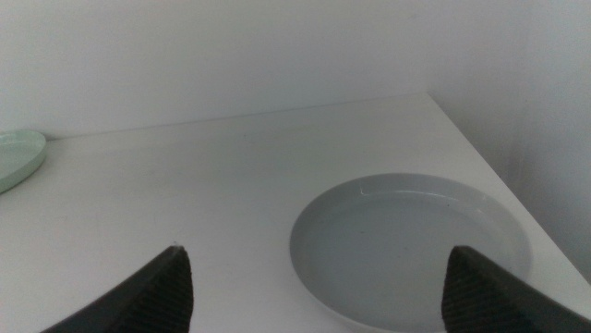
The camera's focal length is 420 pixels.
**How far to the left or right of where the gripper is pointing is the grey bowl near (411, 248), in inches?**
Right: 3.7 in.

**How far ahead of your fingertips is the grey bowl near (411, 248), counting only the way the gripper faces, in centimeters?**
About 21.1 cm.

